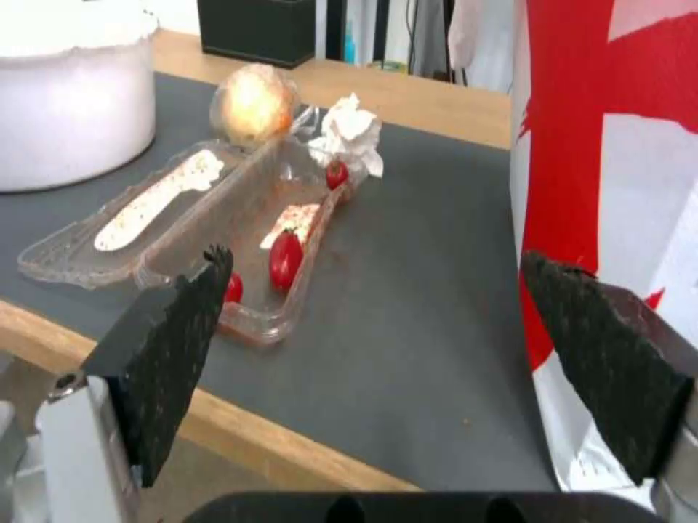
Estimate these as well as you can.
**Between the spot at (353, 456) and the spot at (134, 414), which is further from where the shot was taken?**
The spot at (353, 456)

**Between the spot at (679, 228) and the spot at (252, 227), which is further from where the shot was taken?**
The spot at (252, 227)

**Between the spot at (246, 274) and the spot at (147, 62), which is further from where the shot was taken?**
The spot at (147, 62)

